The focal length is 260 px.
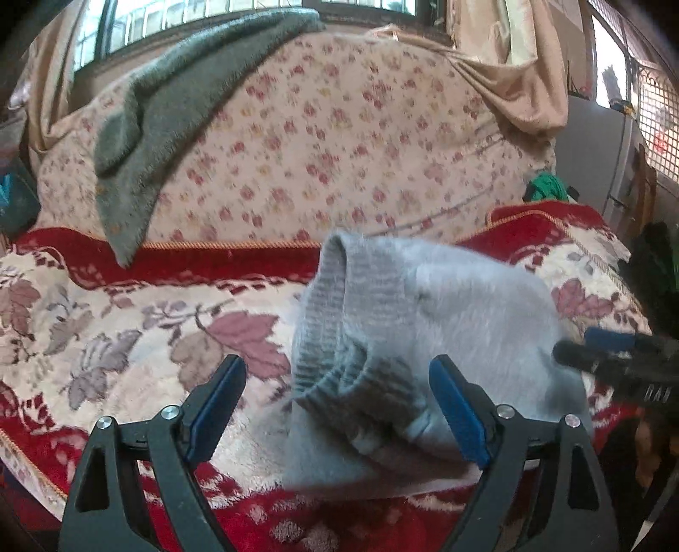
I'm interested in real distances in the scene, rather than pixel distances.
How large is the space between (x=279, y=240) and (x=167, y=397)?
1.133 ft

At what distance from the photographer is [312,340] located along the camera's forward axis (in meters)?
0.156

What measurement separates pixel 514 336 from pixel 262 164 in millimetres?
498

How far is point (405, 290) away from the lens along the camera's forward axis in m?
0.155

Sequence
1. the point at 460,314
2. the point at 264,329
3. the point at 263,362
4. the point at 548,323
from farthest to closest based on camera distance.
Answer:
the point at 264,329 → the point at 263,362 → the point at 548,323 → the point at 460,314

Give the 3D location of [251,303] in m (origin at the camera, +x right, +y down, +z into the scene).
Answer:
(-0.125, 0.024, 0.362)

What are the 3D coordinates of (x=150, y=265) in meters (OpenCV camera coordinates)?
(-0.384, -0.044, 0.435)

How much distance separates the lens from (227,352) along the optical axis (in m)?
0.278

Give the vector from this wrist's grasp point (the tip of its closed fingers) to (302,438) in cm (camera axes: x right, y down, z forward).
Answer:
(-2.2, 5.7, 0.9)

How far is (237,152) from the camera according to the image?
454 millimetres

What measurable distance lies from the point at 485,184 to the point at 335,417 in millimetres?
622

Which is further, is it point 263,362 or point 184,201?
point 184,201

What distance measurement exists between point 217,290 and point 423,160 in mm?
499

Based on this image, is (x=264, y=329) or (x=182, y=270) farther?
(x=182, y=270)

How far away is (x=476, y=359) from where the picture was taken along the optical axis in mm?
144

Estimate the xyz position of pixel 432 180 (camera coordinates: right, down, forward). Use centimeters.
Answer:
(20.5, -23.3, 51.9)

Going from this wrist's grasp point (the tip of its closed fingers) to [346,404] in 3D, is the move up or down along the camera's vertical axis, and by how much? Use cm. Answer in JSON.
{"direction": "down", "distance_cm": 2.2}

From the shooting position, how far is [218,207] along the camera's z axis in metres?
0.460

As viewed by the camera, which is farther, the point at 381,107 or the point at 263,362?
the point at 381,107

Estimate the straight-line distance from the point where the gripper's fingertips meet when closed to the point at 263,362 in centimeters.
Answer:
17.0

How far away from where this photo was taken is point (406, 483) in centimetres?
12.3

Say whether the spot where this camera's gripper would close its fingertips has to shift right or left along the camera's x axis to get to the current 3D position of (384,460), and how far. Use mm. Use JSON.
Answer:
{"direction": "right", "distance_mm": 24}

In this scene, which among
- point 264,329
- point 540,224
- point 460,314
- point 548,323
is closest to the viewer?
point 460,314

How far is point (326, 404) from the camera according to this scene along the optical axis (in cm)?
12.4

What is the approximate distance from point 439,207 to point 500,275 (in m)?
0.406

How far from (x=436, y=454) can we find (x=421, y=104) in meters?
0.637

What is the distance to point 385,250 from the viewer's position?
0.552ft
